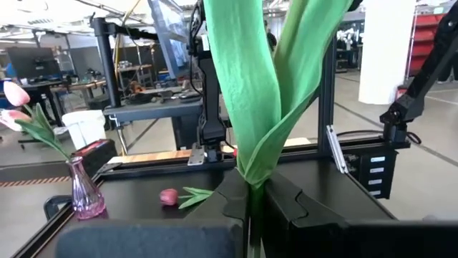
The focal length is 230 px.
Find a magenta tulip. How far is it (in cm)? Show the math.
Location: (169, 193)
Edges: (159, 197), (177, 197)
Size in pixels = 177 - 159 = 18 px
Physical size ≈ 4.3 cm
Distance = focal length · physical size / size in pixels = 230 · 4.3 / 18 = 54.9 cm
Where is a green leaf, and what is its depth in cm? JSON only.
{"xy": [191, 203], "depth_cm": 56.8}
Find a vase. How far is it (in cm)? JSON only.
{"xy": [88, 201], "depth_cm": 54.8}
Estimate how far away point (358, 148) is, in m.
0.744
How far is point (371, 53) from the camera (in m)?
3.935
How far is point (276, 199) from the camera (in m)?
0.071
